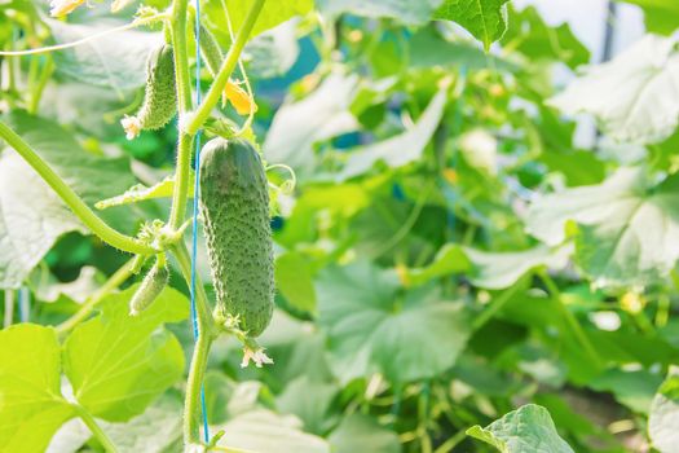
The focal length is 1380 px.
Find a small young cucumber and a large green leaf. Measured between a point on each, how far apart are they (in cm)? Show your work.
Small young cucumber: at (237, 232), depth ≈ 69.7 cm
Large green leaf: at (489, 264), depth ≈ 122.9 cm
Difference across the image ≈ 18.8 cm
Depth difference = 122.9 - 69.7 = 53.2 cm
Distance = √(difference across the image² + depth difference²) = √(18.8² + 53.2²) = 56.4 cm
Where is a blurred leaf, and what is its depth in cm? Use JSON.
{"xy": [387, 325], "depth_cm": 124.7}
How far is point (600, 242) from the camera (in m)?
1.056
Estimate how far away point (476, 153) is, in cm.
155.0
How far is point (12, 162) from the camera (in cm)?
92.8
